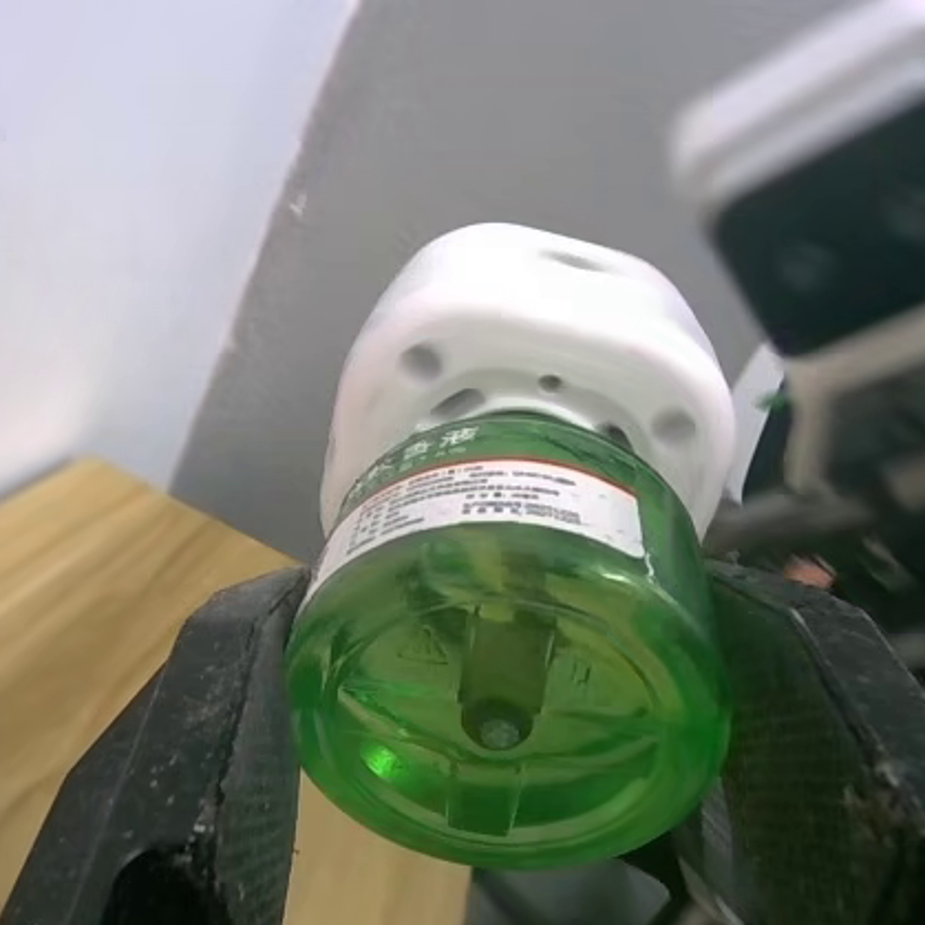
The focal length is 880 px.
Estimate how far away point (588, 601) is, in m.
0.08
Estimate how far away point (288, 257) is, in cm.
67.6
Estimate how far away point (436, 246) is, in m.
0.13
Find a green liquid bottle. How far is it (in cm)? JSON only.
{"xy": [506, 683], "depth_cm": 8.6}
